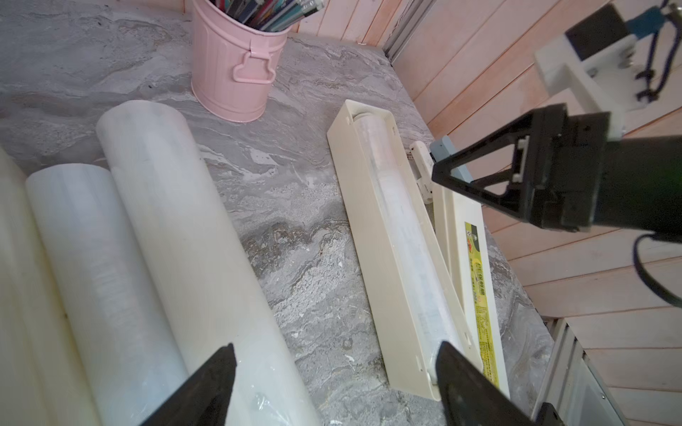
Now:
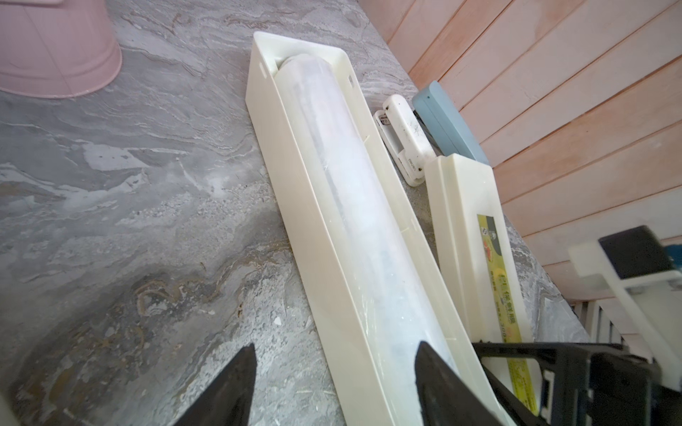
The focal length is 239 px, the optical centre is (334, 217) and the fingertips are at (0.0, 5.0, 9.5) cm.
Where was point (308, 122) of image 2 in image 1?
[370, 152]
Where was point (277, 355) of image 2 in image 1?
[340, 282]
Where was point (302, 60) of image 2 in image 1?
[368, 116]
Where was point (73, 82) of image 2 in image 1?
[248, 115]
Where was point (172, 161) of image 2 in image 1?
[289, 164]
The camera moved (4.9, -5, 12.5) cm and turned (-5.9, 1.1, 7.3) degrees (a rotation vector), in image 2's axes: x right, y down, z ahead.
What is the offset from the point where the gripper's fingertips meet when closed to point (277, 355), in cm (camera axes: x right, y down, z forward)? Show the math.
Match in image 1: (340, 282)
Lens distortion: small
With the camera's turn undone = (340, 282) rotated by (5.9, -1.1, -7.3) degrees = (342, 255)
Parallax in y = 255 - 355 = -100 px
Pixels from centre = 255 - 217 = 38 px
Depth = (focal length × move down - pixels from centre × move ahead) / parallax = (239 × (-5) - 38 × 12.5) / (-100) = (-1195 - 475) / (-100) = -1670 / (-100) = 16.7 cm
Right of the camera ≈ -4.0 cm
Down from the camera ≈ 9.0 cm
Offset = (right, down, depth) - fingertips = (-4.0, 9.0, 16.7) - (0.0, 5.0, 9.5) = (-4.0, 4.0, 7.2) cm
If I closed now, would that point be between the fingertips? no
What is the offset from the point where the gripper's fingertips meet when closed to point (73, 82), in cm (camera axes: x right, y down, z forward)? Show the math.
Match in image 1: (248, 115)
Lens distortion: small
With the camera's turn undone = (248, 115) rotated by (5.9, -1.1, -7.3) degrees = (224, 97)
Parallax in x = 224 - 73 = 151 px
Pixels from centre = 224 - 334 = -110 px
Depth = (focal length × move right - pixels from centre × move ahead) / parallax = (239 × 4.9 - (-110) × 12.5) / 151 = (1171.1 - (-1375)) / 151 = 2546.1 / 151 = 16.9 cm
Right of the camera ≈ -18.5 cm
Down from the camera ≈ -9.0 cm
Offset = (right, down, depth) - fingertips = (-18.5, -9.0, 16.9) - (0.0, 5.0, 9.5) = (-18.5, -14.0, 7.4) cm
If I closed now, would that point be between the fingertips? no
